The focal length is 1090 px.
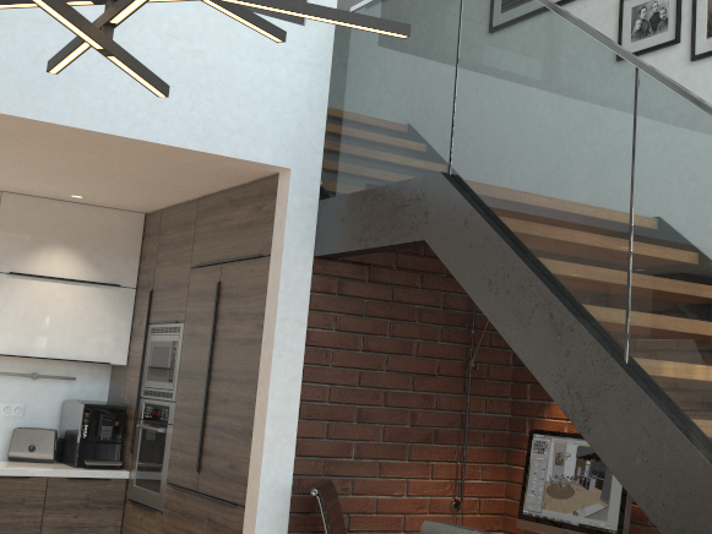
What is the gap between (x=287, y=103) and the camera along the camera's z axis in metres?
5.11

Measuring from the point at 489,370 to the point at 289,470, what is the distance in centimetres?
120

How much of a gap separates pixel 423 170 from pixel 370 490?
165cm

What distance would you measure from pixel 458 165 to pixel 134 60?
7.29 feet

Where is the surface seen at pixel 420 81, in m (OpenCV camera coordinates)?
(0.27, -0.79, 4.55)

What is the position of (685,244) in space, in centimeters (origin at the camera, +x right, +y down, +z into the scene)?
(96, -6, 310)

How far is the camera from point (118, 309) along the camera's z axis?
680cm

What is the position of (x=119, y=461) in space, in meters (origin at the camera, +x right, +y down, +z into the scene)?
(-1.38, 1.14, 6.61)

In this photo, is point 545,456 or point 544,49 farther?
point 545,456

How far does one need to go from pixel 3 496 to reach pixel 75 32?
4.76 m

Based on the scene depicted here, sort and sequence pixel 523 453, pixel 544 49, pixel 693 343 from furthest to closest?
pixel 523 453 → pixel 544 49 → pixel 693 343

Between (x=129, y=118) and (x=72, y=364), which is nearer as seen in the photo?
(x=129, y=118)

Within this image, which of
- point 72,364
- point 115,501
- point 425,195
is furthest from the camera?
point 72,364

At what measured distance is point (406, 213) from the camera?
4.43 m

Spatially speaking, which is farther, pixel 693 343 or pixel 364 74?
pixel 364 74

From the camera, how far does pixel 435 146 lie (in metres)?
4.38

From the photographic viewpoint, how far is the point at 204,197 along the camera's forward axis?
606cm

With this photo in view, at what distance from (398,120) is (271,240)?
3.04 feet

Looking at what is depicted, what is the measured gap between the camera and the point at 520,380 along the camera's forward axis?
5587 mm

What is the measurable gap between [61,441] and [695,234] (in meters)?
4.76

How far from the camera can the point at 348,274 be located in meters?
5.21

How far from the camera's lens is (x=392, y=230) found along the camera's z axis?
178 inches

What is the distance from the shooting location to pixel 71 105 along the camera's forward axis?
4.62 m
